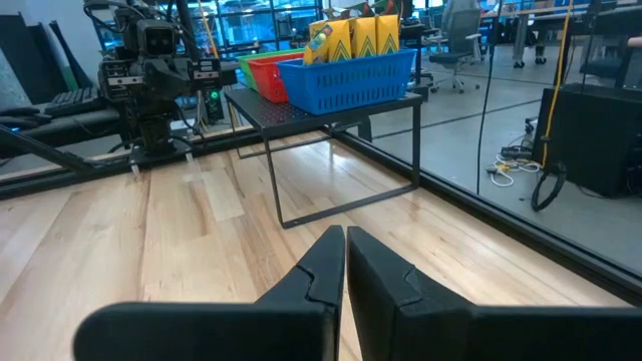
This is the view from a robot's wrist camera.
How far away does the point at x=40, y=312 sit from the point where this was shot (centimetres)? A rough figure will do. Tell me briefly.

Estimated at 32 cm.

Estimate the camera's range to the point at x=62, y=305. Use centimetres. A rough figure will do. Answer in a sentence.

It's about 33 cm away.

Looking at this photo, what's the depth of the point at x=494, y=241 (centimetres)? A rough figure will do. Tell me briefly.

Roughly 36 cm from the viewpoint.

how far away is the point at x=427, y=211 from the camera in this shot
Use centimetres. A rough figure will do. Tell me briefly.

Depth: 43 cm.

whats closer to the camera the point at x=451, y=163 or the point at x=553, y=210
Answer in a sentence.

The point at x=553, y=210 is the nearer one.

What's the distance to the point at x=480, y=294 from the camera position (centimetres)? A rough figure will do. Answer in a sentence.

The depth is 29 cm.

